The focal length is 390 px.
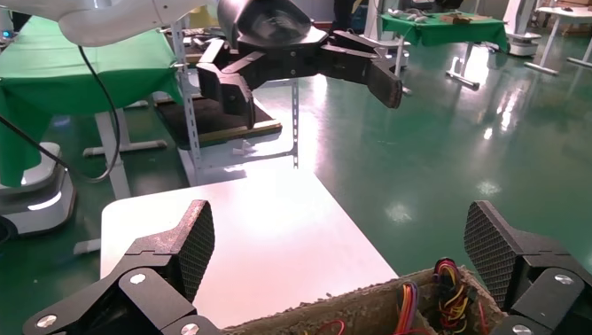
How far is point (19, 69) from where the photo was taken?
129.0cm

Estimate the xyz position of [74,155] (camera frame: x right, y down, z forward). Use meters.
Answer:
(-1.383, -0.071, 2.484)

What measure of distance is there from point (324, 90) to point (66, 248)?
2.599 m

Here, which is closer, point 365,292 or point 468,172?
point 365,292

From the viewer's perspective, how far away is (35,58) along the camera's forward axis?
139.9cm

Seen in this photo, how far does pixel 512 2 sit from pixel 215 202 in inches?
206.38

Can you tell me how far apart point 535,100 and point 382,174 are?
2.086 metres

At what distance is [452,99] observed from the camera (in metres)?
3.485

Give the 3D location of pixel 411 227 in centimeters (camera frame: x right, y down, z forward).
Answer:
(60.2, 31.2, 196.9)

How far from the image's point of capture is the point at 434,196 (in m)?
2.197

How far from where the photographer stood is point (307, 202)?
40.13 inches

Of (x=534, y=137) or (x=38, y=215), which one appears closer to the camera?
(x=38, y=215)

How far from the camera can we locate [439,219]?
2.014 meters

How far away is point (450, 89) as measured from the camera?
372.7 centimetres

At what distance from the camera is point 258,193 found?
105.9 centimetres

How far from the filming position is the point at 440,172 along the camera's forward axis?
2.426 metres

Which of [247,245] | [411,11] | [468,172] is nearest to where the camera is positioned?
[247,245]

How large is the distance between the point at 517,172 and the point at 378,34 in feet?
7.180

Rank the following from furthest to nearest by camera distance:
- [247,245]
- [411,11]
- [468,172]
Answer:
[411,11] → [468,172] → [247,245]

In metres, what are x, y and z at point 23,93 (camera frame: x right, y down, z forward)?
(-0.844, -0.228, 1.243)

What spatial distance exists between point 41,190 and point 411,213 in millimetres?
1811

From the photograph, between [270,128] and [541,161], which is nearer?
[270,128]

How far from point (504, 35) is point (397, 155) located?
6.425ft
